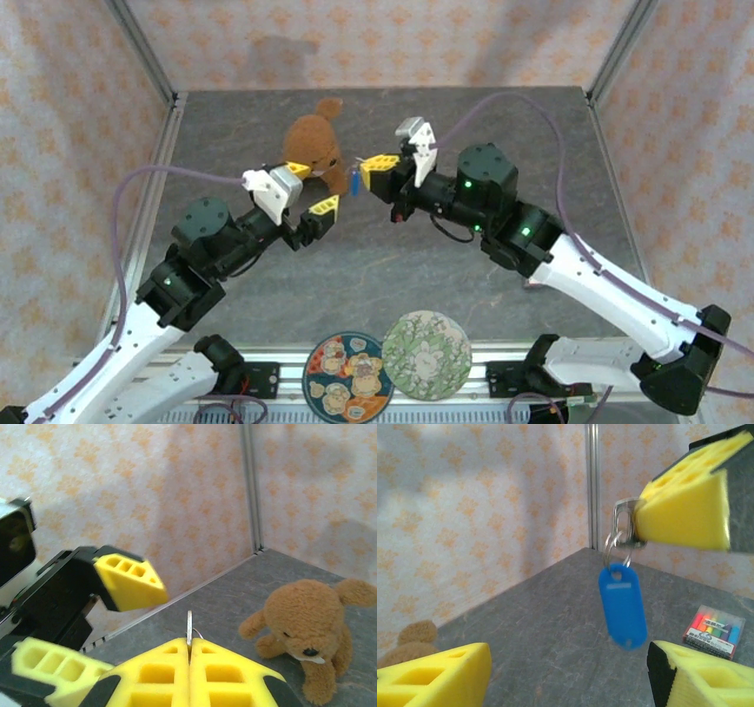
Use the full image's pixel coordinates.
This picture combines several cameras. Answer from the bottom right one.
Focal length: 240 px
The key at x=622, y=518 lies at roughly 4.6 in from the camera.
The camera is separated from the point at x=746, y=432 by 4.4 in.
The Euclidean distance from the point at x=709, y=567 to the key at x=622, y=518 measures 29.9 in.
Along the camera's viewing axis, the point at x=443, y=437 is 20.8 in out.
